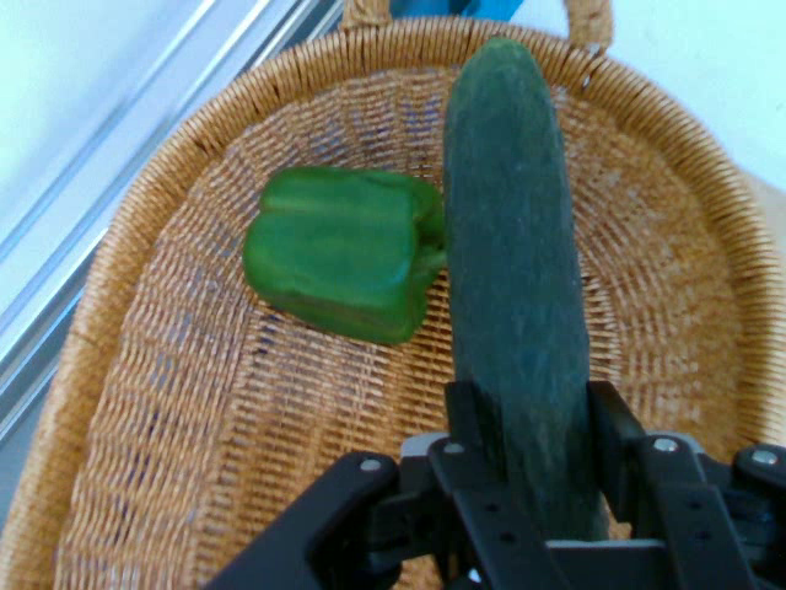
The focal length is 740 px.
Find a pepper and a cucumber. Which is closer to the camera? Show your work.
Pepper: at (338, 252), depth ≈ 29.7 cm
Cucumber: at (516, 282), depth ≈ 17.4 cm
Depths: 17.4 < 29.7
Answer: cucumber
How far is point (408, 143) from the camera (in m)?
0.361
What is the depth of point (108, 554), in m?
0.310
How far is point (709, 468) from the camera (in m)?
0.139
